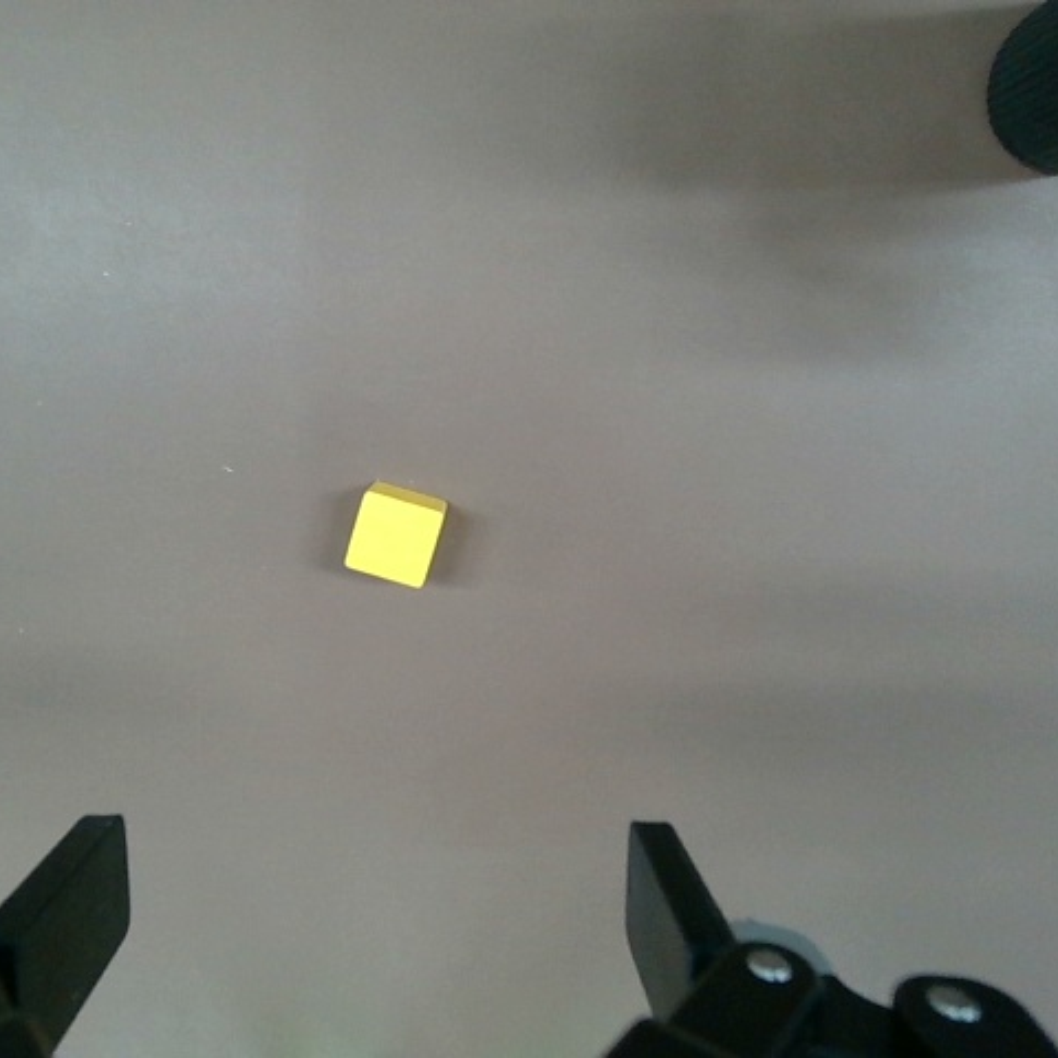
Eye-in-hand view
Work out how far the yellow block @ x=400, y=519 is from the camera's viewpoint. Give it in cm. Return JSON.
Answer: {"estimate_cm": 51.3}
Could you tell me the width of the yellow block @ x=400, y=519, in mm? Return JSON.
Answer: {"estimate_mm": 50}
